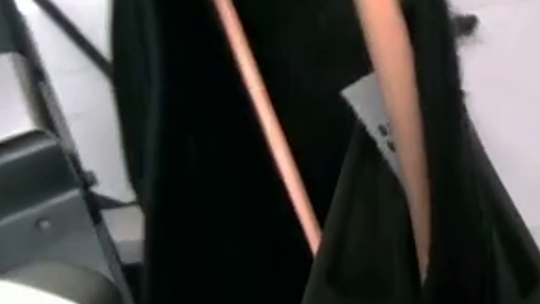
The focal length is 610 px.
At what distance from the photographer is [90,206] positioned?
35.9 cm

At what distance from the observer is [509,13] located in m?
1.337

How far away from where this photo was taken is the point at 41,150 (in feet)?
1.134

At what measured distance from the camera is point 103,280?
0.342 metres

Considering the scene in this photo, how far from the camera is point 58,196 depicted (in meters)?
0.356

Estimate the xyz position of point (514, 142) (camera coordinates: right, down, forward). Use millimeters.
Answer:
(522, -19, 1223)

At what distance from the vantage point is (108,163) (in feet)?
3.659

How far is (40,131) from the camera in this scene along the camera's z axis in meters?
0.343

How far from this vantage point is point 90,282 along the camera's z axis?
337mm

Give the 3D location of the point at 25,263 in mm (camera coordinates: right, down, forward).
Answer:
(-128, 59, 342)

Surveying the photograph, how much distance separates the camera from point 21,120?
34.1 cm

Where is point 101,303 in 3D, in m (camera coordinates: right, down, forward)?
(-0.086, 0.078, 0.330)
